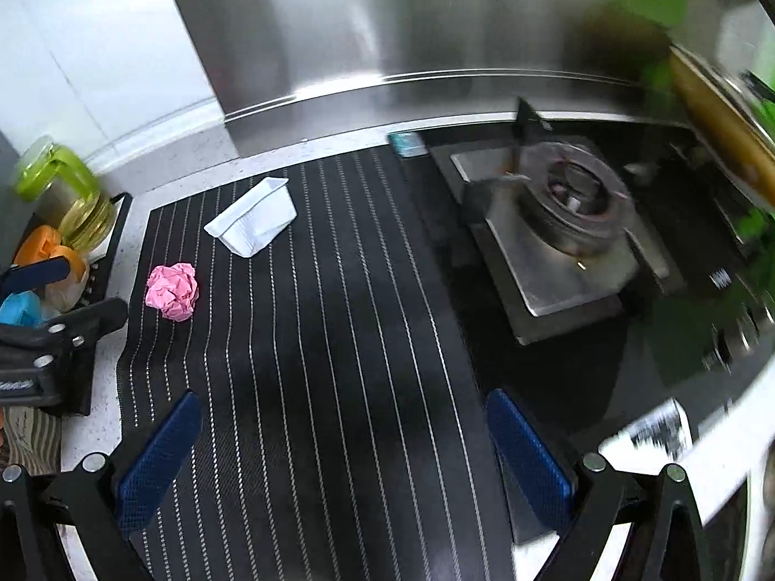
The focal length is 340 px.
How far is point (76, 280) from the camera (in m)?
0.300
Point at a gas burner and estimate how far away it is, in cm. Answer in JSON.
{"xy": [571, 196], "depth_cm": 23.8}
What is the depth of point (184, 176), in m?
0.396
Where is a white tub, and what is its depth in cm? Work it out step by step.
Position in the image: (253, 223)
Edge pixels: (224, 244), (289, 192)
Size in pixels = √((289 − 224)² + (244 − 192)²) = 83 px
Physical size ≈ 7.2 cm
Distance from the camera = focal length × physical size ÷ size in pixels = 340 × 7.2 ÷ 83 = 29.5 cm
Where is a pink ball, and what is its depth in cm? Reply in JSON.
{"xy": [173, 291], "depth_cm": 26.5}
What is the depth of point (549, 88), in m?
0.331
